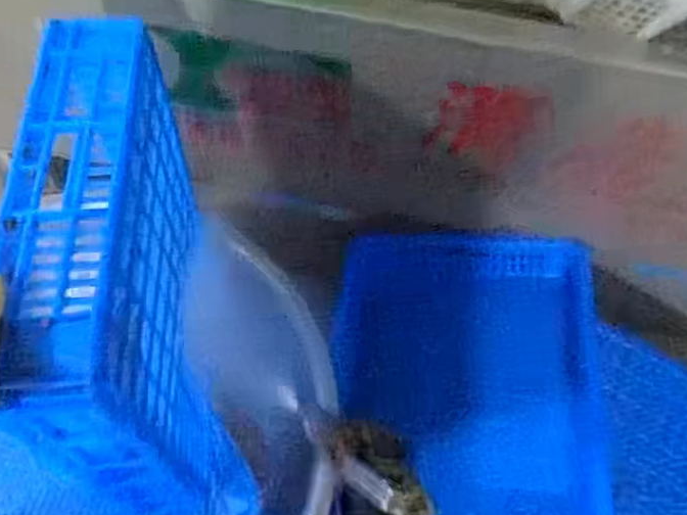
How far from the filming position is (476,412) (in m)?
1.127

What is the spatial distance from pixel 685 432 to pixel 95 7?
3.425ft

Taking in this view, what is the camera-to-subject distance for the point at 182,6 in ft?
2.730

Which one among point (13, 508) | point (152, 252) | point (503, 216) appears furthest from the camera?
point (503, 216)

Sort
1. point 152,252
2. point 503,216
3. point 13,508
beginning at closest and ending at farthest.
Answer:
1. point 152,252
2. point 13,508
3. point 503,216

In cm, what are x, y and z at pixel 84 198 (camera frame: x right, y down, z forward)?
(-22.2, -5.2, 55.6)

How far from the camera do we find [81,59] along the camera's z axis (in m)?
0.623

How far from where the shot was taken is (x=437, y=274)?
3.885 ft

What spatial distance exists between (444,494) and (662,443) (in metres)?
0.328

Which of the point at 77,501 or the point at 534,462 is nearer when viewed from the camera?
the point at 77,501

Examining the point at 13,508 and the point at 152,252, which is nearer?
the point at 152,252

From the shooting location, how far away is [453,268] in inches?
46.28

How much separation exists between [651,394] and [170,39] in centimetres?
89.7

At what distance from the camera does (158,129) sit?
0.705 meters

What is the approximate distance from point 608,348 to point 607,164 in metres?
0.302

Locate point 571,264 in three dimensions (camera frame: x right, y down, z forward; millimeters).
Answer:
(365, 3, 1121)

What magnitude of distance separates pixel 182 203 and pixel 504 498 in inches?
24.99

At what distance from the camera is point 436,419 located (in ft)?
3.741

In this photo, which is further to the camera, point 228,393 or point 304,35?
point 228,393

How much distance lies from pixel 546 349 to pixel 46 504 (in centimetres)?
77.2

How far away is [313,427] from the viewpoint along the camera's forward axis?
1011 millimetres

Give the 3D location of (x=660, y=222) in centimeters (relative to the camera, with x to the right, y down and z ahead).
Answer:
(47.3, -6.0, 104.4)

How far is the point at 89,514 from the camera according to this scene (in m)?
0.926
